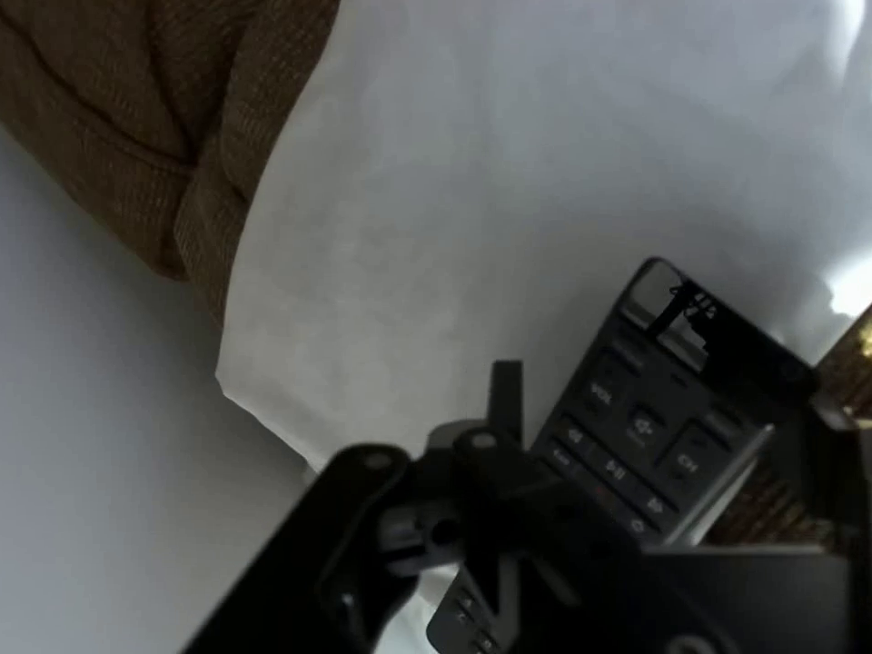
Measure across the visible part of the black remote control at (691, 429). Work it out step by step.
Actual size ≈ 4.7 cm
Endpoints: (586, 352), (748, 471)
Size in pixels = √((748 − 586)² + (471 − 352)²) = 201 px
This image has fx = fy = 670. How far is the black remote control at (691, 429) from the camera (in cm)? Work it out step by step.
Depth = focal length × actual size / size in pixels = 670 × 4.7 / 201 = 15.7 cm
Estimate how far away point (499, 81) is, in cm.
19.4
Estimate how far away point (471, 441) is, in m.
0.122
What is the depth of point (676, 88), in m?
0.174
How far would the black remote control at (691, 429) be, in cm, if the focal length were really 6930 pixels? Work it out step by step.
Depth = focal length × actual size / size in pixels = 6930 × 4.7 / 201 = 162.0 cm
